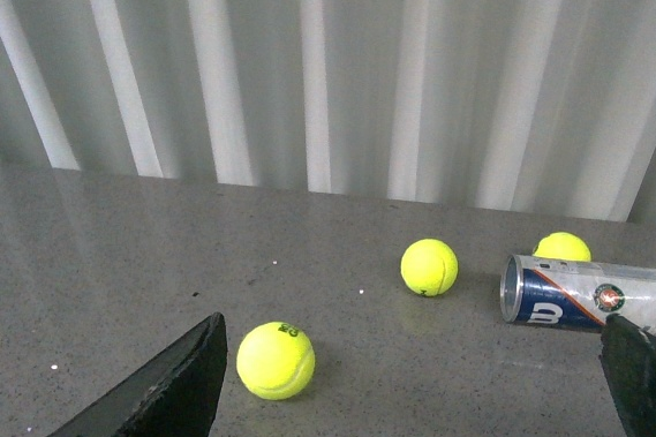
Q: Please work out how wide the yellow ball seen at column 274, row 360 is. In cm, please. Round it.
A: Roughly 6 centimeters
